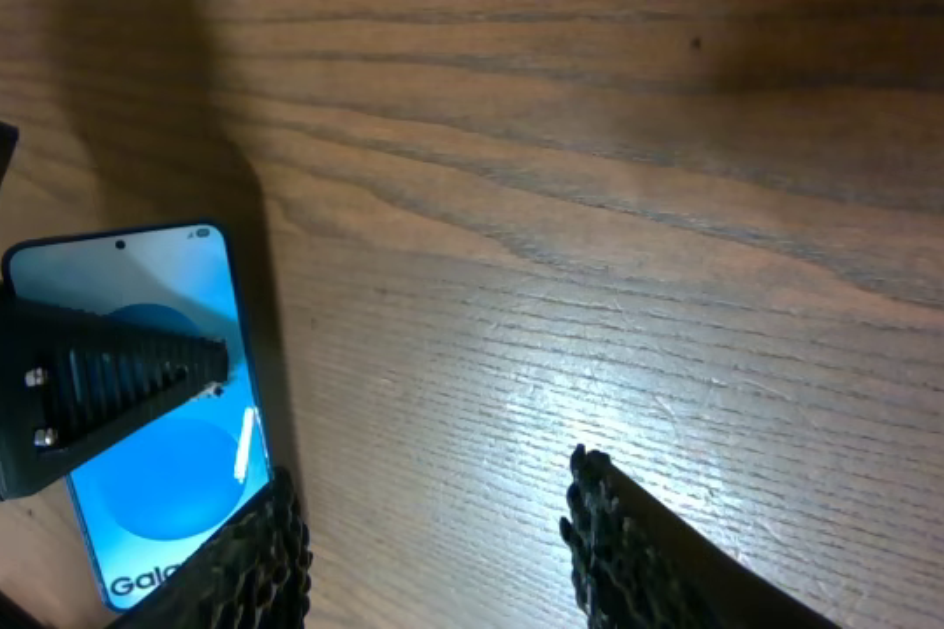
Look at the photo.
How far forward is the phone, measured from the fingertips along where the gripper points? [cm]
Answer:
10.6 cm.
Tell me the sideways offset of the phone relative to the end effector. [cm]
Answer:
10.1 cm left.
